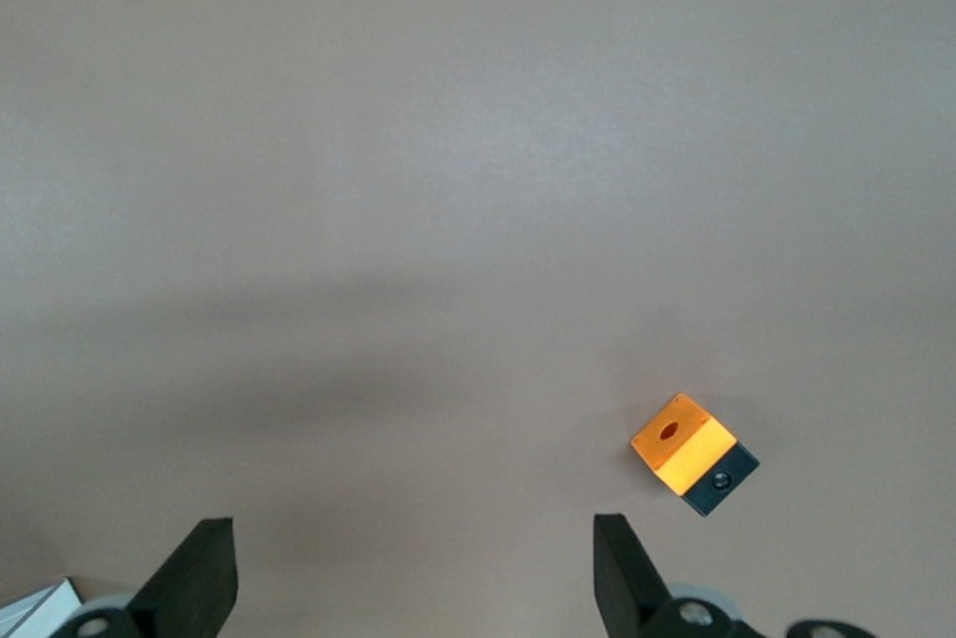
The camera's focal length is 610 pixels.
How far do I need to slide sideways to line up with the orange block at pixel <680, 447>? (Unit: inches)
Answer: right: 8.4in
What is the depth gap between the gripper fingertips and the orange block at pixel <680, 447>, along the approach direction only? (Unit: inches)
Answer: about 14.2in
